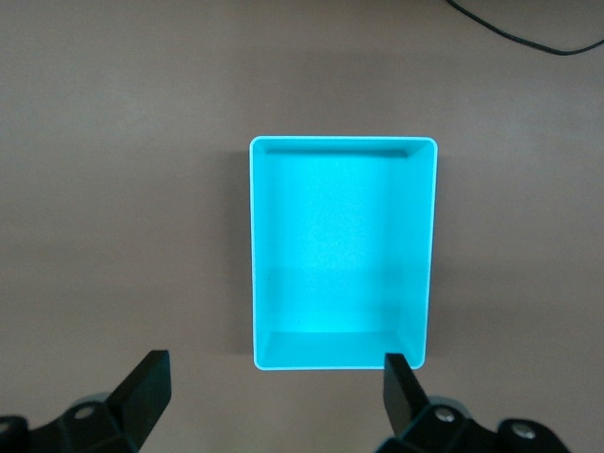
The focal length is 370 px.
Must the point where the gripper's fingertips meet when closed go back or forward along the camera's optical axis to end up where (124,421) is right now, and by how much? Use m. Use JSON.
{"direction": "back", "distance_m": 0.050}

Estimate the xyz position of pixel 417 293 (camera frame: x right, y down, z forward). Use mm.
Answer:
(162, 95, 522)

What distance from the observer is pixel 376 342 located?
571 mm

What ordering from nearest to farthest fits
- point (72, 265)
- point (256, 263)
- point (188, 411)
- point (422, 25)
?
point (256, 263)
point (422, 25)
point (72, 265)
point (188, 411)

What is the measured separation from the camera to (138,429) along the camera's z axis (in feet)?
0.40

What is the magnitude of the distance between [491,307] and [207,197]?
495 millimetres

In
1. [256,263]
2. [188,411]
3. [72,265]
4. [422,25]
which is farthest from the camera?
[188,411]

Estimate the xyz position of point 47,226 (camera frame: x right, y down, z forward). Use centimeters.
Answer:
(-40.8, -0.3, 57.5)

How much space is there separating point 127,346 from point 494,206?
0.64m

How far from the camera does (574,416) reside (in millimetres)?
631

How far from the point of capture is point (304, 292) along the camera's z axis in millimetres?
590

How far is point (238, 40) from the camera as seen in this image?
1.757 ft

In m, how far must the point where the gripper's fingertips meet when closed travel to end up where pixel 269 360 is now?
0.38

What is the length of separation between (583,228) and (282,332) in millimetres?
514

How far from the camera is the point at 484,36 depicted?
538mm

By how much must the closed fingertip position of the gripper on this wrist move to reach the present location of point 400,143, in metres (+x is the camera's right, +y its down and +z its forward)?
(0.137, -0.170, 0.316)

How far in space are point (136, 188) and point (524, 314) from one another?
66.2cm

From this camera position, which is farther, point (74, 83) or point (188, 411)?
point (188, 411)

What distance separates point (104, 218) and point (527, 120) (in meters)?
0.68

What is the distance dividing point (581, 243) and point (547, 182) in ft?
0.39

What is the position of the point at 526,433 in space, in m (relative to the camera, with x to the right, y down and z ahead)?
(0.057, 0.053, 0.093)

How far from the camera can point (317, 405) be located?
62.5 centimetres

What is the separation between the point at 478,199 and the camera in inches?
22.59

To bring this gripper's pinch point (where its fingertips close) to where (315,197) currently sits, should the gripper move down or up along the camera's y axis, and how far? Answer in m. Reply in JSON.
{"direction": "up", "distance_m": 0.107}

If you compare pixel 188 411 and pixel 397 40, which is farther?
pixel 188 411

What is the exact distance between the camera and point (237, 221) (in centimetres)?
57.6
